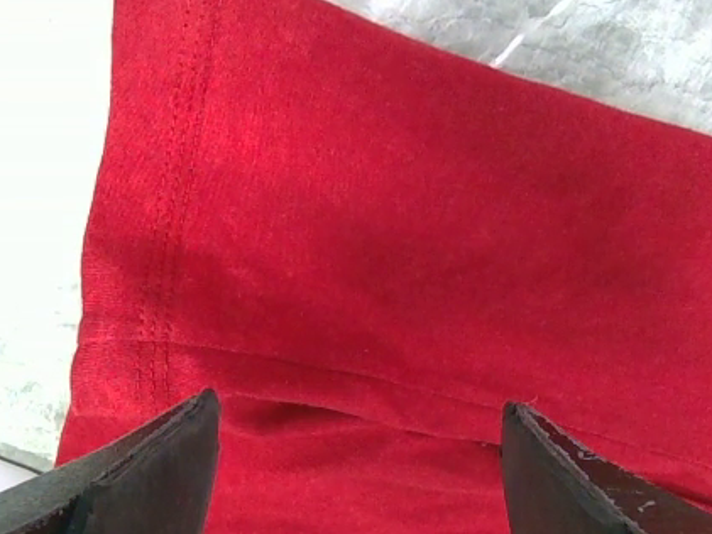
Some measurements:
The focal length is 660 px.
fingertips—the red cloth @ <359, 230> distance? (Unit: centimetres) Format: JSON
Answer: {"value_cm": 6.8}
